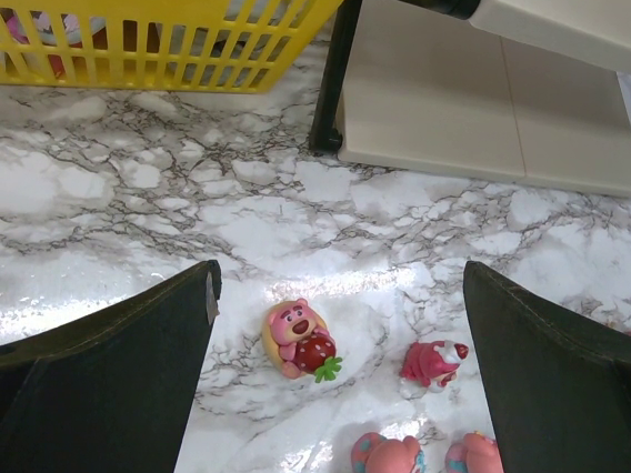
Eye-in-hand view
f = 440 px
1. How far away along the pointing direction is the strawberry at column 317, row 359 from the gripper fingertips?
4.5 centimetres
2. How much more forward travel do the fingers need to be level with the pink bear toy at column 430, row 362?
6.1 centimetres
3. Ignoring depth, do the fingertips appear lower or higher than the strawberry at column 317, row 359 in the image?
Higher
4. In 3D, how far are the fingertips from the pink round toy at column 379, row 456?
24.9 centimetres
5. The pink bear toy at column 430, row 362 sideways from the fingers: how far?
Right by 6.8 centimetres
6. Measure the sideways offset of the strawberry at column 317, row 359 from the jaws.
Left by 2.4 centimetres
